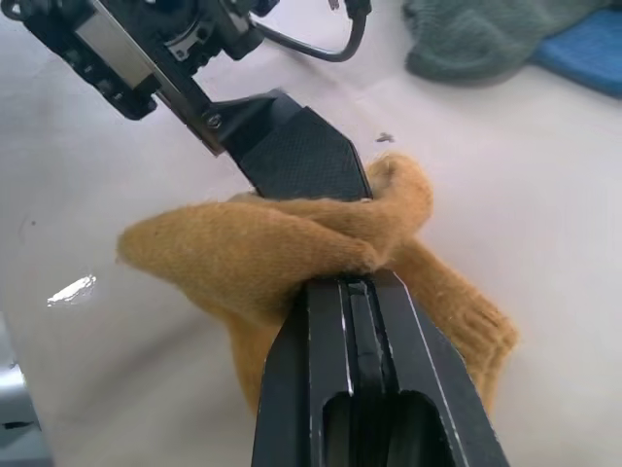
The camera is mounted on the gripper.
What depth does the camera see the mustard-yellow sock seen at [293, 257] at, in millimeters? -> I'd estimate 79 millimeters.
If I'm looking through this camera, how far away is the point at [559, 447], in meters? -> The point at [559, 447] sits about 0.122 meters away.
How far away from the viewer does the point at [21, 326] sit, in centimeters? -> It's about 14.9 centimeters away.
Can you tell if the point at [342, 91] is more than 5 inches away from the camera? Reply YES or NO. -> YES
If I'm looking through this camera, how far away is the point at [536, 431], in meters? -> Looks like 0.124 meters.
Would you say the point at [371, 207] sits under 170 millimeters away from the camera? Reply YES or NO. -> YES
